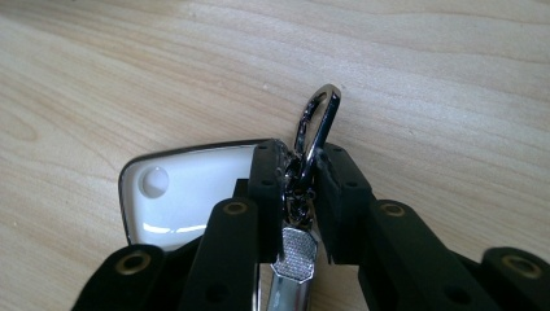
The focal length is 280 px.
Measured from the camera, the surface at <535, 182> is 110 millimeters away.
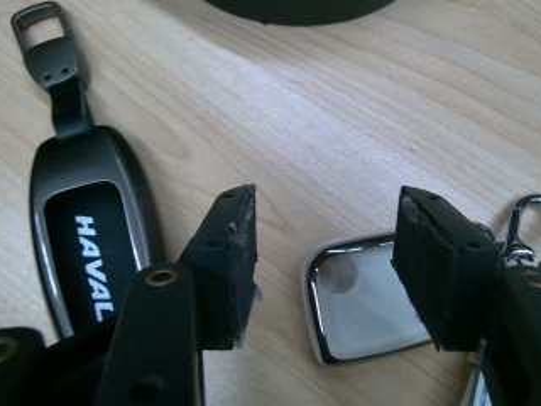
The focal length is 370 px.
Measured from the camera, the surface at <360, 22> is 160 millimeters away.
